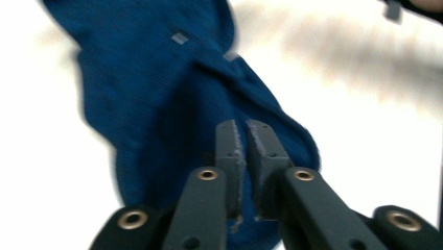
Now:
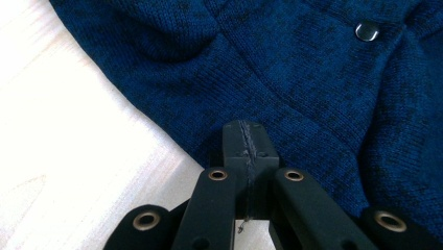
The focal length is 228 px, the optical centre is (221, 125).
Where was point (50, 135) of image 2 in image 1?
[79, 204]
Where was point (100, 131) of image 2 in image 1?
[114, 200]
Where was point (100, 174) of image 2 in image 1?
hidden
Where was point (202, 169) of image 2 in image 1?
hidden
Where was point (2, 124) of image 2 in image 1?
[45, 197]
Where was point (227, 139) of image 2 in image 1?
on the gripper
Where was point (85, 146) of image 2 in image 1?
[103, 211]
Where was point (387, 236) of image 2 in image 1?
on the gripper
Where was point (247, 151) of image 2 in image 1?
on the gripper
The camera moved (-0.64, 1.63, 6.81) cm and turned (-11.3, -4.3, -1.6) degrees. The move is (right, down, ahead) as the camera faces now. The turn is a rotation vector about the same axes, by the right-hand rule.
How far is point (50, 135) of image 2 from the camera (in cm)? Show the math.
Same point in image 1: (79, 204)
Lens distortion: small
Without the rotation = (79, 204) rotated by (11.3, 4.3, 1.6) degrees = (106, 151)
Shift in x = 106 - 50 = 56 px
Pixels from centre = 106 - 221 = -115 px
Depth = (focal length * move right - pixels from centre * move ahead) / shift = (228 * (-0.64) - (-115) * 6.81) / 56 = (-145.92 - (-783.15)) / 56 = 637.23 / 56 = 11.4 cm
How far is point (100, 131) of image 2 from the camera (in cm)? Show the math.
Same point in image 1: (114, 200)
Lens distortion: small
Without the rotation = (114, 200) rotated by (11.3, 4.3, 1.6) degrees = (137, 149)
Shift in x = 137 - 100 = 37 px
Pixels from centre = 137 - 221 = -84 px
Depth = (focal length * move right - pixels from centre * move ahead) / shift = (228 * (-0.64) - (-84) * 6.81) / 37 = (-145.92 - (-572.04)) / 37 = 426.12 / 37 = 11.5 cm
